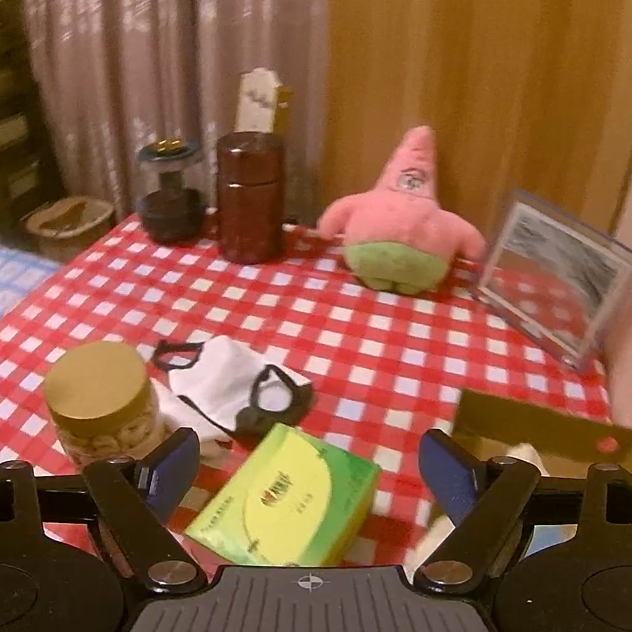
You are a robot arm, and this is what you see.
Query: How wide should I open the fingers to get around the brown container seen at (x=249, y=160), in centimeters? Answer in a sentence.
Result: The width across the brown container seen at (x=249, y=160) works out to 10.3 cm.
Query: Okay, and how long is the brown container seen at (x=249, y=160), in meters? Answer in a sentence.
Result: At full length, the brown container seen at (x=249, y=160) measures close to 0.208 m.
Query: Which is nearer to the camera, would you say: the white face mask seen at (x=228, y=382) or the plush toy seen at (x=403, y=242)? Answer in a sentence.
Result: Weighing the white face mask seen at (x=228, y=382) against the plush toy seen at (x=403, y=242) for camera distance, the nearer is the white face mask.
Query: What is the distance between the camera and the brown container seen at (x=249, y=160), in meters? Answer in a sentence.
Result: The camera is separated from the brown container seen at (x=249, y=160) by 0.648 m.
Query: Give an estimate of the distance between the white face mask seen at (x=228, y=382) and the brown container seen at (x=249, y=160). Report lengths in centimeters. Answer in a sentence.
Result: The direct distance between the white face mask seen at (x=228, y=382) and the brown container seen at (x=249, y=160) works out to 33.0 cm.
